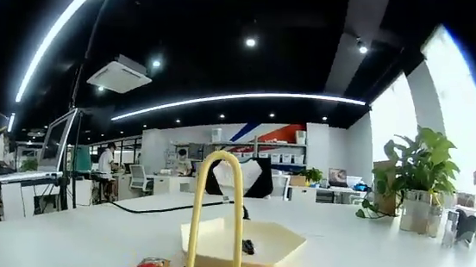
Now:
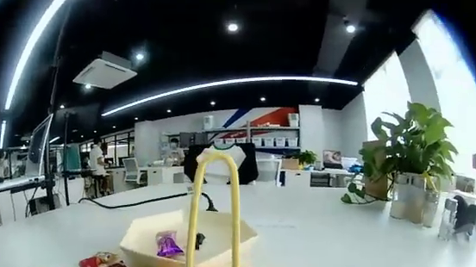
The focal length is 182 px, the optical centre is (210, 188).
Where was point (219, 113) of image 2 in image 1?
[228, 126]
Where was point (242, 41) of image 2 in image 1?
[258, 56]
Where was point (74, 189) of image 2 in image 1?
[81, 191]
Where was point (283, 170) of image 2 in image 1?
[290, 187]
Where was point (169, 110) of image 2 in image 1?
[178, 120]
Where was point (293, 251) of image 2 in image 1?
[330, 256]
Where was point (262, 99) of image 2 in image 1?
[271, 115]
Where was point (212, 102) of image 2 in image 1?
[221, 115]
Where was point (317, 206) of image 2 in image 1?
[335, 220]
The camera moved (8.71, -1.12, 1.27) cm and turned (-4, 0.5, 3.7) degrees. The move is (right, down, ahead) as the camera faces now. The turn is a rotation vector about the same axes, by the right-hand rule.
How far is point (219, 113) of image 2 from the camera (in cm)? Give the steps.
Match in image 1: (228, 126)
Lens distortion: too large to triangulate
Depth ≈ 523.2 cm
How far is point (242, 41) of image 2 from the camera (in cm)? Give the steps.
Match in image 1: (258, 56)
Lens distortion: too large to triangulate
Depth ≈ 226.1 cm
